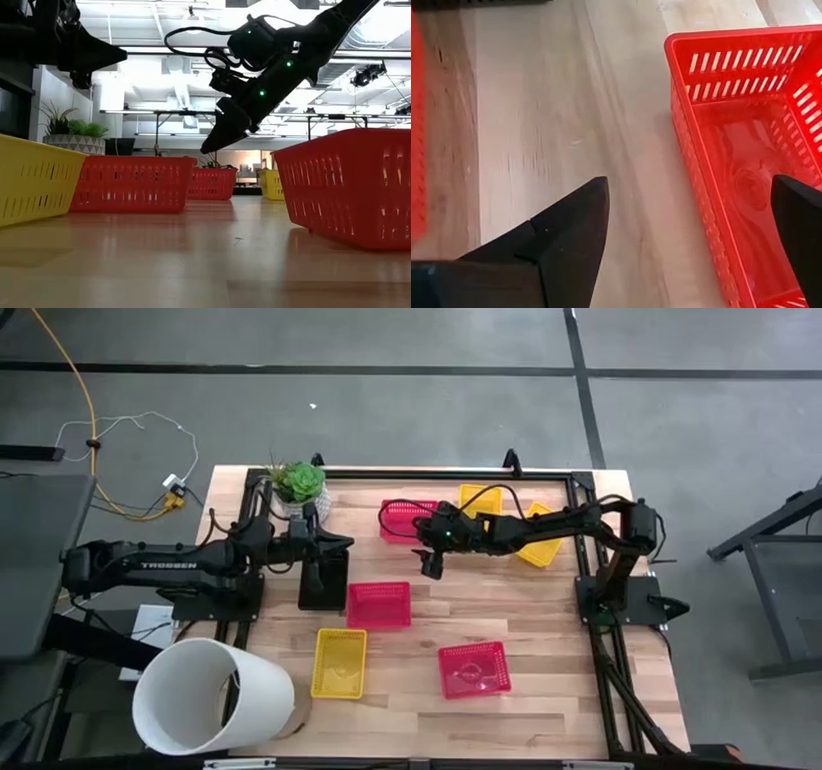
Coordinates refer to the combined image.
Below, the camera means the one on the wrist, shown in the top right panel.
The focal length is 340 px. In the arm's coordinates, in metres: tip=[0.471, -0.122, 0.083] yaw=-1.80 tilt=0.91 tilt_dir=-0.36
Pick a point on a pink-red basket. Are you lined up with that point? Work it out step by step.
Pink-red basket: at (811, 152)
Spot straight below the gripper: (655, 247)
Offset right in the image ≈ 0.105 m
Offset up in the image ≈ 0.066 m
Image right, in the arm's axes = (cos(yaw), sin(yaw)) = (cos(-1.80), sin(-1.80)) = (-0.227, -0.974)
Image up, in the arm's axes = (-sin(yaw), cos(yaw)) = (0.974, -0.227)
Move = offset right × image right + offset up × image up = 0.105 × (-0.227, -0.974) + 0.066 × (0.974, -0.227) = (0.040, -0.117) m
New position = tip + move = (0.471, -0.122) + (0.040, -0.117) = (0.511, -0.239) m
Length of the move = √(0.040² + (-0.117)²) = 0.124 m
Lined up (within 0.02 m)? 0.124 ≥ 0.02, so no
